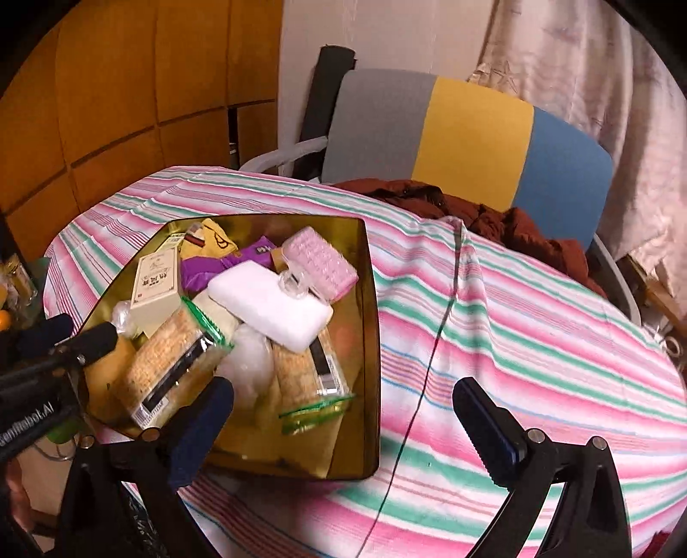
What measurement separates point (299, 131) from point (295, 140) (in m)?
0.066

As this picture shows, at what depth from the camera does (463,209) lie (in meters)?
0.743

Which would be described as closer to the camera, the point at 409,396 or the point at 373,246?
the point at 409,396

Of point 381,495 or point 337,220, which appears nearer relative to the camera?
point 381,495

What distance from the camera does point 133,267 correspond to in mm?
239

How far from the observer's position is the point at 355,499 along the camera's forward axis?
142 millimetres

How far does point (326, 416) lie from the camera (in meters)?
0.181

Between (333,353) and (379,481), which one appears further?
(333,353)

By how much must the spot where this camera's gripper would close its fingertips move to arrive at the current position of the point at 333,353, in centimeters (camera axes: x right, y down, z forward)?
(-0.8, 0.5, 7.9)

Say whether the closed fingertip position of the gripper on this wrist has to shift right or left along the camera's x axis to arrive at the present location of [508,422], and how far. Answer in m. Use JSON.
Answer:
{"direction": "right", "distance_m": 0.055}

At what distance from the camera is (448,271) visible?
0.331 metres

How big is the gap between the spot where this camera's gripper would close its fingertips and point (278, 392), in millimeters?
73

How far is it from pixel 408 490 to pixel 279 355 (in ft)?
0.460

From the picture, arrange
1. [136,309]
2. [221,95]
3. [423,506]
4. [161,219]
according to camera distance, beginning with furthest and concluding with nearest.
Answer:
[221,95], [161,219], [136,309], [423,506]

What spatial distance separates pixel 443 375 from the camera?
0.220 metres

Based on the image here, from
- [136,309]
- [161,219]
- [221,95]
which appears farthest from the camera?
[221,95]

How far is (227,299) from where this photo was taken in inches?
7.81

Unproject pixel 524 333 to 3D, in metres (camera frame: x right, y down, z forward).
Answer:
(0.227, 0.041, 0.271)

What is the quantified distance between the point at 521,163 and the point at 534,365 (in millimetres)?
781

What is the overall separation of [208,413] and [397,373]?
169 mm

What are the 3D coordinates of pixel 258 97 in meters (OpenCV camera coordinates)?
(-0.435, -1.052, 1.015)

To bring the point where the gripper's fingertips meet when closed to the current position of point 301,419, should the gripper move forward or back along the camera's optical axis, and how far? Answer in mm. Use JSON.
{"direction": "forward", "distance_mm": 43}

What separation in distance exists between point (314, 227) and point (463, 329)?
20.9 centimetres

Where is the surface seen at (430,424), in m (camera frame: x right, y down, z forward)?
(0.070, 0.099, 0.186)

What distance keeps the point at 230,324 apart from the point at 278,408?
0.077 metres

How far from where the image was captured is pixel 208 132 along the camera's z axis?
88.0cm

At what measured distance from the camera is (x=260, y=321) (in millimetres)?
193
